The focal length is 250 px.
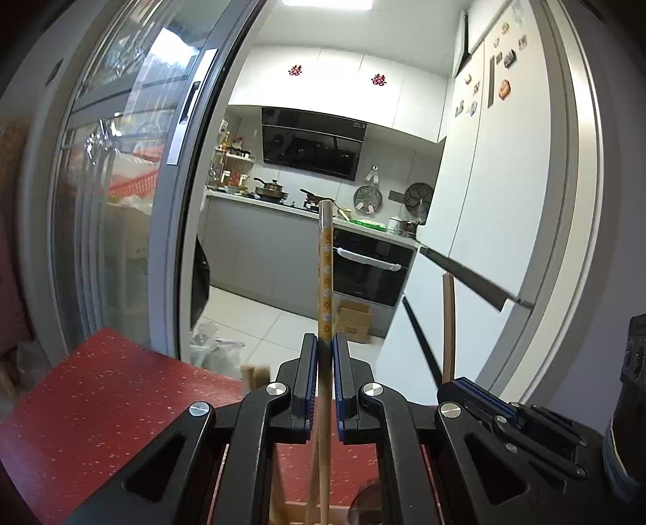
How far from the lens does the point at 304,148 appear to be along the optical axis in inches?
81.24

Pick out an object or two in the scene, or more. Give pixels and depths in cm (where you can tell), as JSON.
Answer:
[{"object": "white fridge", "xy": [505, 182], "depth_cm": 48.4}, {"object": "red speckled table", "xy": [101, 404]}, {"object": "glass sliding door", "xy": [121, 182]}, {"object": "plain brown chopstick", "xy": [448, 323]}, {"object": "wooden holder", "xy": [297, 513]}]

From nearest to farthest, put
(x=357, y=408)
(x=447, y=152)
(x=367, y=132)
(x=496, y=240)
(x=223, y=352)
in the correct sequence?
(x=357, y=408) → (x=496, y=240) → (x=223, y=352) → (x=447, y=152) → (x=367, y=132)

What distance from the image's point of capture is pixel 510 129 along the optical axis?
44.6 centimetres

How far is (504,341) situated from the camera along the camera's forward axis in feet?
1.325

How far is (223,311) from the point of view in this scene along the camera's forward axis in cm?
166.3

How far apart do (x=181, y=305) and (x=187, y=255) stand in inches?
3.77

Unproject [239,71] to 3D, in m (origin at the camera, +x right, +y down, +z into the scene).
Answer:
(-0.154, -0.366, 0.312)

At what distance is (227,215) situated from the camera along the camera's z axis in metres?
1.816

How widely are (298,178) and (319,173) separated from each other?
0.199m

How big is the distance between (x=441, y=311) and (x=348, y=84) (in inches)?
71.51

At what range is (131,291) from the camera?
51.6 cm

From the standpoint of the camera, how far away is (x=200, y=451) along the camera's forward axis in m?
0.049

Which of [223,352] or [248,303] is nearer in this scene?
[223,352]

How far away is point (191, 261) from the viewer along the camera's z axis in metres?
0.417

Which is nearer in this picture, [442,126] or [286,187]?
[442,126]

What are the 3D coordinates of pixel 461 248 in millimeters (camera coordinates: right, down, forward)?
(434, -89, 711)

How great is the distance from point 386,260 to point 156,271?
1559 mm
